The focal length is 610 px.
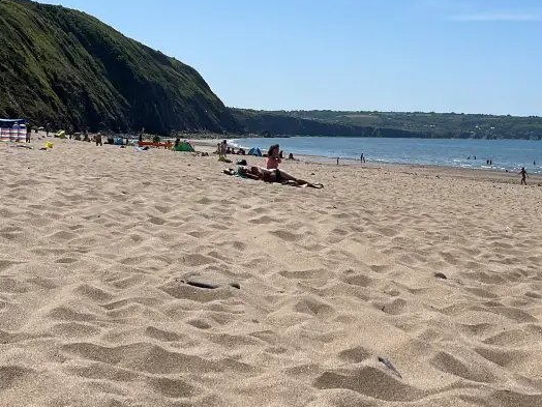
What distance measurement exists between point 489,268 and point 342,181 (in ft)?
42.8

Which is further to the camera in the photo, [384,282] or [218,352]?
[384,282]

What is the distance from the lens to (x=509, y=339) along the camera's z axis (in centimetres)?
373

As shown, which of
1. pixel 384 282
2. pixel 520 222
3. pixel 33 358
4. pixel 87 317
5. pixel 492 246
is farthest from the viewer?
pixel 520 222

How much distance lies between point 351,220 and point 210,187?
11.5 ft

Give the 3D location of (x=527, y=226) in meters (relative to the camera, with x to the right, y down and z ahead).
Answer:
(4.07, 0.37, 9.32)

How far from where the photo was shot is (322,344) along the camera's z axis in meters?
3.54

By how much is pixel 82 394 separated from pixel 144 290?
163 centimetres

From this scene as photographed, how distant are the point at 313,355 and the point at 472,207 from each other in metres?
9.39

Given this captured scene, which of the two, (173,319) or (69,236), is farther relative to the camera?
(69,236)

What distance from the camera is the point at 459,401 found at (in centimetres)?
277

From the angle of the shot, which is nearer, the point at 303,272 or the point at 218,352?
the point at 218,352

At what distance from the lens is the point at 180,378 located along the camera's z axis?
2954 millimetres

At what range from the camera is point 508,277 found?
17.9 feet

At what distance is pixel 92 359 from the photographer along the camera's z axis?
314cm

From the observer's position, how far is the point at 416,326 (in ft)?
12.8

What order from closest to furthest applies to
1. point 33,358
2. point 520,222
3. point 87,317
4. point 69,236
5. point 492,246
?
point 33,358 → point 87,317 → point 69,236 → point 492,246 → point 520,222

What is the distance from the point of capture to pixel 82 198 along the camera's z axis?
320 inches

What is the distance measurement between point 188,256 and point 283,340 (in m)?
2.00

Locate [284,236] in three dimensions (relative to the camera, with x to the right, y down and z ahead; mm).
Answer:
(158, 347, 6493)

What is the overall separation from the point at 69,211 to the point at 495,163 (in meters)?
64.7

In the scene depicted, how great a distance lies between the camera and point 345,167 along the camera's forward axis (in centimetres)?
3708

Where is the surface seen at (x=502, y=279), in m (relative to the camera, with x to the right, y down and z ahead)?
(2.10, 0.69, 5.39)
